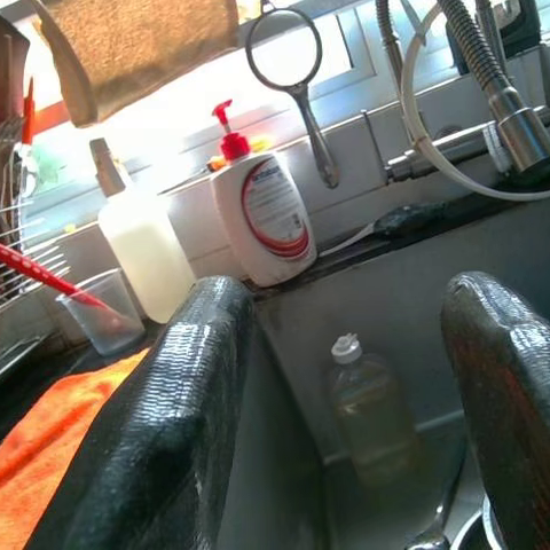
Q: Tell me the width of the bottle seen at (369,413) in the real world.
A: 7.1 cm
Q: Let me know the depth of the bottle seen at (369,413).
A: 45.9 cm
